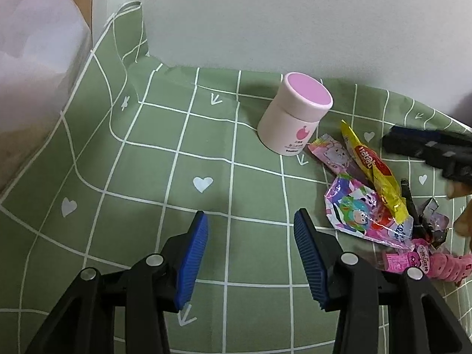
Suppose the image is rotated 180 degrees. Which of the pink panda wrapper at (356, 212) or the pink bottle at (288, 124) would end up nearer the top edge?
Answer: The pink panda wrapper.
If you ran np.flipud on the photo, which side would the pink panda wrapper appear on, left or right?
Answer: Right.
